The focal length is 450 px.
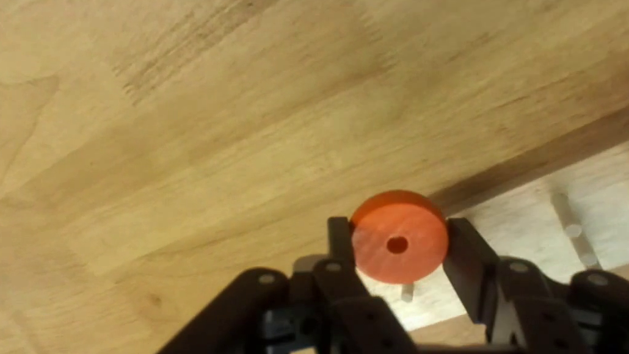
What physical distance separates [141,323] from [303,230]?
6.12 inches

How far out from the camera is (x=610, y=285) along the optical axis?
113 millimetres

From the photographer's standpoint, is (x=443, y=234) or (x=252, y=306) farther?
(x=443, y=234)

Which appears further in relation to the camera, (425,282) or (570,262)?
(425,282)

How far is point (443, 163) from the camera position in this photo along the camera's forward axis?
8.37 inches

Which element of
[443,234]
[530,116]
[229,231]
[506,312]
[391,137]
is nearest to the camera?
[506,312]

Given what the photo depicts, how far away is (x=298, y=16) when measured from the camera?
0.672 ft

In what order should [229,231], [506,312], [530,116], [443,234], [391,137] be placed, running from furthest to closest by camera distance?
1. [229,231]
2. [391,137]
3. [530,116]
4. [443,234]
5. [506,312]

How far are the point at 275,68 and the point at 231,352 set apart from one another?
154 mm

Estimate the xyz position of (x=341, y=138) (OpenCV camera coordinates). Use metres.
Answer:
(0.013, -0.019, 0.222)

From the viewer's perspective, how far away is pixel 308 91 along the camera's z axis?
217 mm

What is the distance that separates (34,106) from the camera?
0.873 ft

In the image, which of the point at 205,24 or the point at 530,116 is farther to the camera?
the point at 205,24

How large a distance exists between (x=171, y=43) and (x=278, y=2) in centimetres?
6.0

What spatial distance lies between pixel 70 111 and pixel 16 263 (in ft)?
0.478

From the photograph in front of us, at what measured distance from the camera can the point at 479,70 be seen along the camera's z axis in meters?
0.193

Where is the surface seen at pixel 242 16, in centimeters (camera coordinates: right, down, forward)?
(-3.3, -7.5, 21.1)

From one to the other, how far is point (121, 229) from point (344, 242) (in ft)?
0.644

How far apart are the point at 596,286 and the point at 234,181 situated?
0.592 feet

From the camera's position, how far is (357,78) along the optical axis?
0.208m

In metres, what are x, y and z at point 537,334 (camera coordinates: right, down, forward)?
(0.045, 0.032, 0.090)

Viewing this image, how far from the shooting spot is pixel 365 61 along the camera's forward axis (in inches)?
8.05

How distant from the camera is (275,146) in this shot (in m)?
0.234
